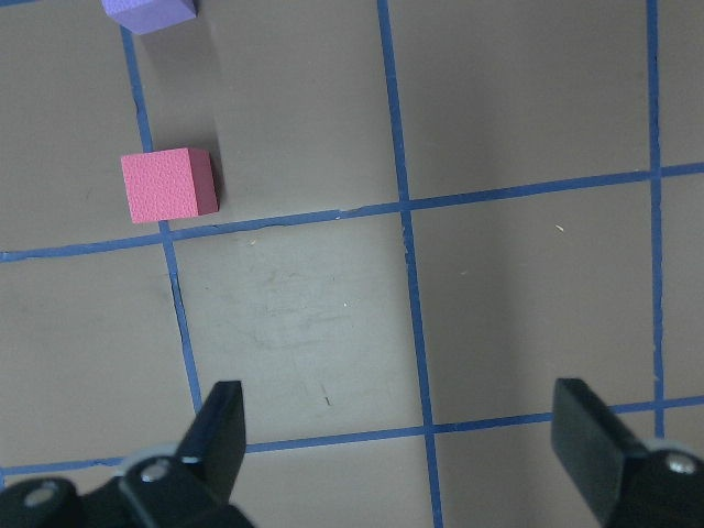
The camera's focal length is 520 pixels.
<question>depth from camera for the pinkish-red block at <169, 186>
Reply in plain English.</question>
<answer>Along the camera's viewing axis, the pinkish-red block at <169, 186> is 0.443 m out.</answer>
<question>Can you tell whether the pinkish-red block at <169, 186> is broader than 0.033 m? (yes/no)</question>
<answer>yes</answer>
